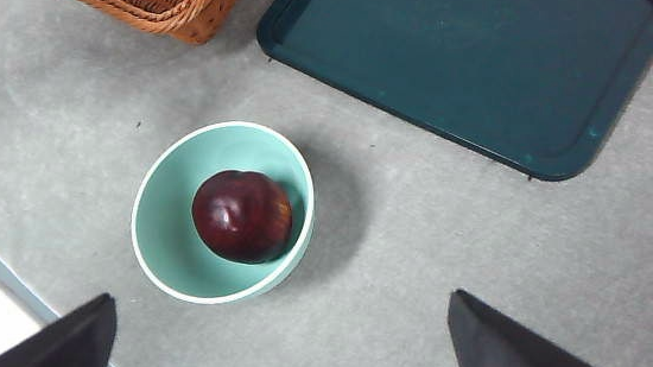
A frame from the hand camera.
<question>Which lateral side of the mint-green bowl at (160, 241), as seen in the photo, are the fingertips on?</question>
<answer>right</answer>
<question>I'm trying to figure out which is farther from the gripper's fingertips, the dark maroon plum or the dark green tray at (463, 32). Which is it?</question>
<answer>the dark green tray</answer>
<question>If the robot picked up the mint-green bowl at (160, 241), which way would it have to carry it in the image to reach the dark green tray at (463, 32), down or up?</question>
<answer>up</answer>
